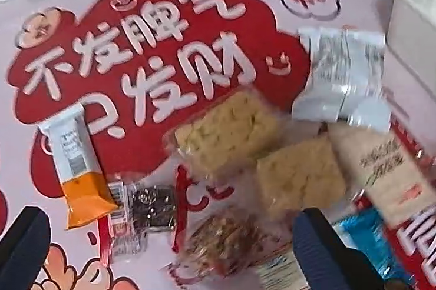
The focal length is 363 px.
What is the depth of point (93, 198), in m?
0.311
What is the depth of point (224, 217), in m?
0.275
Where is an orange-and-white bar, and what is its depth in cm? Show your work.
Location: (75, 168)
Endpoints: (56, 171), (97, 159)
Size in the image = sqrt((97 - 56)**2 + (171 - 159)**2) = 43 px
Physical size ~ 4.1 cm
Distance from the camera = focal length * physical size / size in the image = 363 * 4.1 / 43 = 34.6 cm
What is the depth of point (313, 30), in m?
0.343
